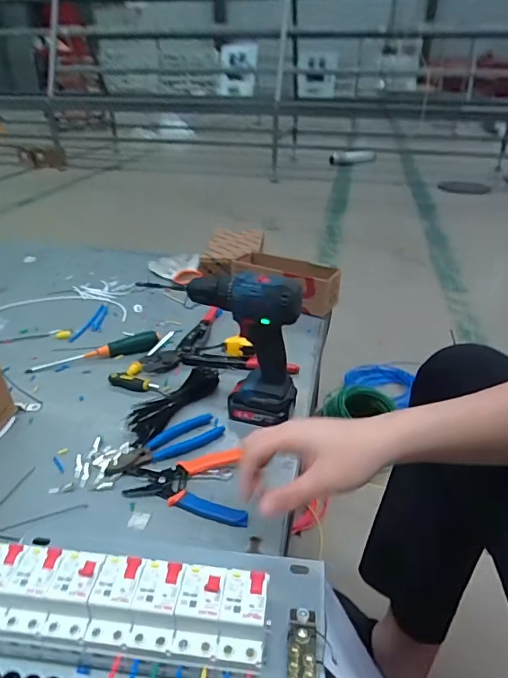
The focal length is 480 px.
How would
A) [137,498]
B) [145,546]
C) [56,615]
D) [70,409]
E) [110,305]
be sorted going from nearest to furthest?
1. [56,615]
2. [145,546]
3. [137,498]
4. [70,409]
5. [110,305]

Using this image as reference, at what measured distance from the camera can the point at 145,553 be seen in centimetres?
51.6

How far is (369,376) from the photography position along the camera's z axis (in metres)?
1.55

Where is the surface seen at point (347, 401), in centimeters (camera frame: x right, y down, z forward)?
(25.4, 17.1, 130.2)

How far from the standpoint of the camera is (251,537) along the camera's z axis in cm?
52.9

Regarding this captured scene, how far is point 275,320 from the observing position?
0.63 meters

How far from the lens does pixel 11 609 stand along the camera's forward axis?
15.74 inches

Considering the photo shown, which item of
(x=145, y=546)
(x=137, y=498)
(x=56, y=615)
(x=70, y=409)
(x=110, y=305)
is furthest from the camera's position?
(x=110, y=305)

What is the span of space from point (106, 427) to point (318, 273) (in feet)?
1.86

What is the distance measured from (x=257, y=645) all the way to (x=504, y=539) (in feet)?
1.16

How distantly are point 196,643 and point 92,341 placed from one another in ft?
2.11

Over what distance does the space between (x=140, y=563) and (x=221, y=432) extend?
27.3 centimetres

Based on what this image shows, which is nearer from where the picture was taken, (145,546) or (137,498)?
(145,546)

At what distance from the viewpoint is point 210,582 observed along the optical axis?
39.7cm

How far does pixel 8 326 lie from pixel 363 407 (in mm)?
912

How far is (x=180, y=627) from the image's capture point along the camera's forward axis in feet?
1.27

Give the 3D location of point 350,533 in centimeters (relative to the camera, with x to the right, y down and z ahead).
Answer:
(16.6, 33.7, 83.1)

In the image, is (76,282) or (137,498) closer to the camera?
(137,498)

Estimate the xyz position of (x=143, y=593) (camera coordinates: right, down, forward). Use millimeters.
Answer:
(-90, 206, 390)

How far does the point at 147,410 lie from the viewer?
0.69 metres

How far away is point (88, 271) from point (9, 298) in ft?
0.65

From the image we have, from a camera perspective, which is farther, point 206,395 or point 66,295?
point 66,295

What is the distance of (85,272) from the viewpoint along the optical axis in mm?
1229
